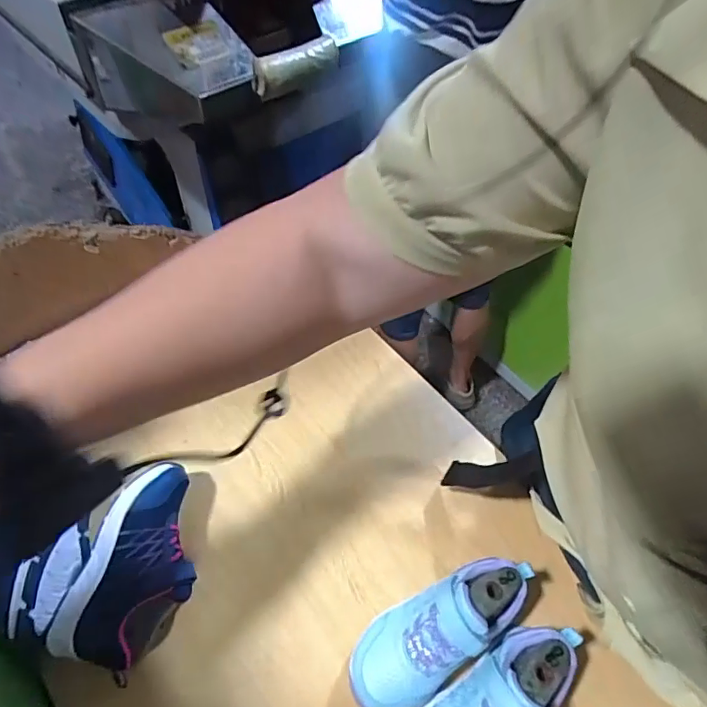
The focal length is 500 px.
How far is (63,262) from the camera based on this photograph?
23.10 inches

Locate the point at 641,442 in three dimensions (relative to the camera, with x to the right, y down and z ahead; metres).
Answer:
(0.125, 0.039, 0.217)

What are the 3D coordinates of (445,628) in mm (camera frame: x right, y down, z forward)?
(74, 221, 403)

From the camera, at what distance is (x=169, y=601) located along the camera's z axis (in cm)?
43.2

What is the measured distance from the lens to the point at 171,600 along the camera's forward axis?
0.434 meters

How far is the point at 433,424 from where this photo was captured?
59.4 cm

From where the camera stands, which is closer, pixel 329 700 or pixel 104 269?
pixel 329 700

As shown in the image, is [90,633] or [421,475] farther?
[421,475]

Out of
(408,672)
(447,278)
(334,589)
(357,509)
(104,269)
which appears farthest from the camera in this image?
(104,269)

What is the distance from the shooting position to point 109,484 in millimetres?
293

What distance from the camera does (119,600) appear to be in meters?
0.414

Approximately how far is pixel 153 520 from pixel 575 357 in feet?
1.266

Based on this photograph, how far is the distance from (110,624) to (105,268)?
0.402 m

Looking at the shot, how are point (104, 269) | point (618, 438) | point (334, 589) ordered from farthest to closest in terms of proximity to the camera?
point (104, 269) > point (334, 589) > point (618, 438)

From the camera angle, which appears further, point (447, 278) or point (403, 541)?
point (403, 541)

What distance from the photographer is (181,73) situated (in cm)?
70.0

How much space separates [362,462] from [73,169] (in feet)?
6.875

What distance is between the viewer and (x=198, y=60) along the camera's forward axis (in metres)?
0.716

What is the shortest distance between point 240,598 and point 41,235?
441mm

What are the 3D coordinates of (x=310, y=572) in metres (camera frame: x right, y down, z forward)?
(-0.042, 0.214, 0.490)

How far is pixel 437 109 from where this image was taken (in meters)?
0.238

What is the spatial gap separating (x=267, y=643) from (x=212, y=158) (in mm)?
906

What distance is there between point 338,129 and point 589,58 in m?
1.165
